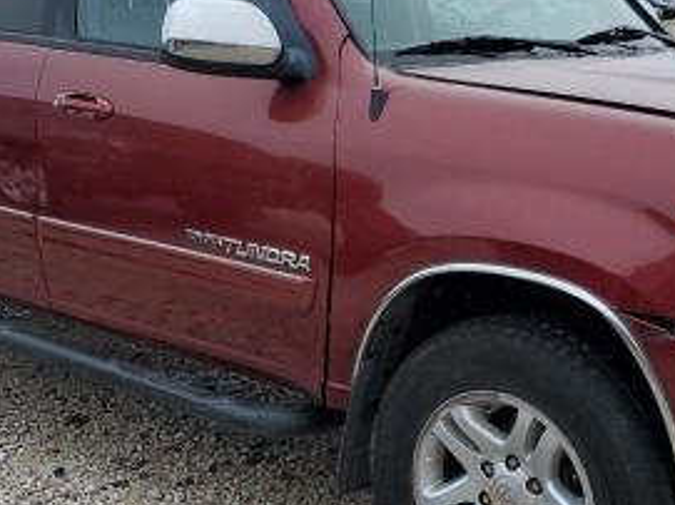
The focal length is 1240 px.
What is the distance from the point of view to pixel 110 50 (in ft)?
12.2

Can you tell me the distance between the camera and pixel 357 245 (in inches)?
121

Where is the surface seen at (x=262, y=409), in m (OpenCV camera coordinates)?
(-0.20, 0.43, 3.42)

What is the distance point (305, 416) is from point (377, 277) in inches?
21.4

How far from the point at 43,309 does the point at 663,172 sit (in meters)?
2.26

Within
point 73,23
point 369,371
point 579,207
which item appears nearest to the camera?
point 579,207

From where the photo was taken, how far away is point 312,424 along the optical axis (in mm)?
3375

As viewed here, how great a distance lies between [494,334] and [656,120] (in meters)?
0.61

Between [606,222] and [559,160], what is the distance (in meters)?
0.19

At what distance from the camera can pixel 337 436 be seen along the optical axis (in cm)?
437

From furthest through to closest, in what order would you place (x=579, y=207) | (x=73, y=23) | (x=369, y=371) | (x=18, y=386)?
(x=18, y=386)
(x=73, y=23)
(x=369, y=371)
(x=579, y=207)

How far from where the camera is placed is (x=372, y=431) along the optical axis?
10.5 feet

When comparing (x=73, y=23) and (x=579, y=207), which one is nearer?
(x=579, y=207)

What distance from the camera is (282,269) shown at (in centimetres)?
326

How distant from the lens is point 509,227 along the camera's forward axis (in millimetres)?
2751

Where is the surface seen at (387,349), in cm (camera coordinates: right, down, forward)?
(13, 24, 313)

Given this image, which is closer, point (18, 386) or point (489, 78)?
point (489, 78)

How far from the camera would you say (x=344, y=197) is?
10.1 feet

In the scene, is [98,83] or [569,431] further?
[98,83]

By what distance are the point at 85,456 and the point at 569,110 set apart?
2281 millimetres

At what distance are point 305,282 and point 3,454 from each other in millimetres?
1645

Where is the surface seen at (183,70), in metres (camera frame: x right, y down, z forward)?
(-0.42, -0.50, 3.41)

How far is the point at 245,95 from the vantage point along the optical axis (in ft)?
10.9
